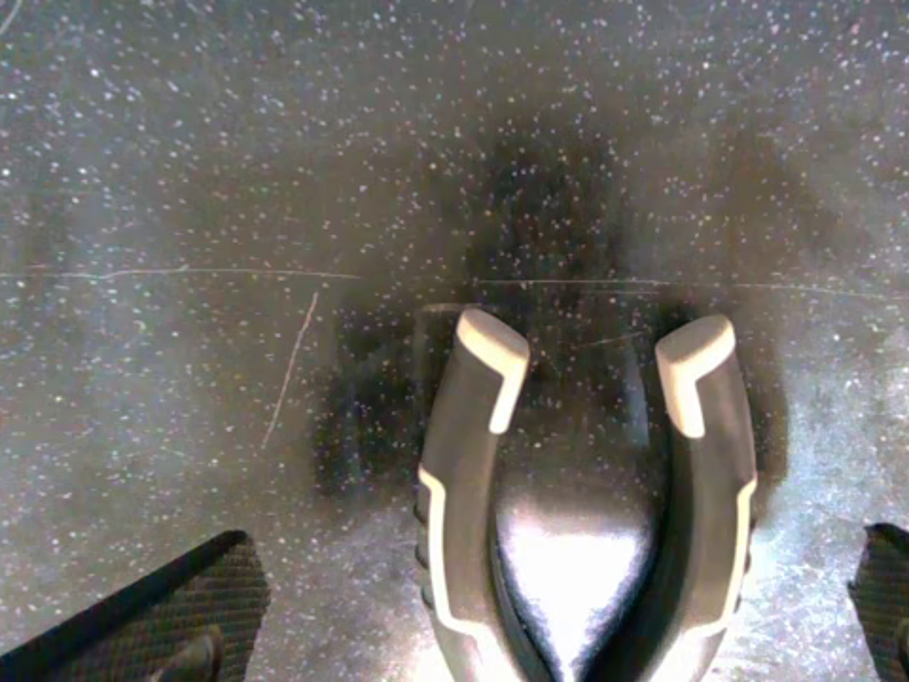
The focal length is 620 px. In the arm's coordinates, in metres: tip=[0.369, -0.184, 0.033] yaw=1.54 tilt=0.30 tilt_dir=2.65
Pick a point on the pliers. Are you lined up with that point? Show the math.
Pliers: at (663, 643)
Where the gripper would land: (538, 515)
Offset right in the image: about 0.022 m
Offset up in the image: about -0.019 m
Image right, in the arm's axes = (cos(yaw), sin(yaw)) = (cos(1.54), sin(1.54)) = (0.031, 1.000)
Image up, in the arm's axes = (-sin(yaw), cos(yaw)) = (-1.000, 0.031)
Move = offset right * image right + offset up * image up = 0.022 * (0.031, 1.000) + (-0.019) * (-1.000, 0.031) = (0.020, 0.021) m
Goal = tip + move = (0.369, -0.184) + (0.020, 0.021) = (0.389, -0.163) m
Distance to move = sqrt(0.020^2 + 0.021^2) = 0.029 m
Lined up (within 0.02 m)? 0.029 >= 0.02, so no
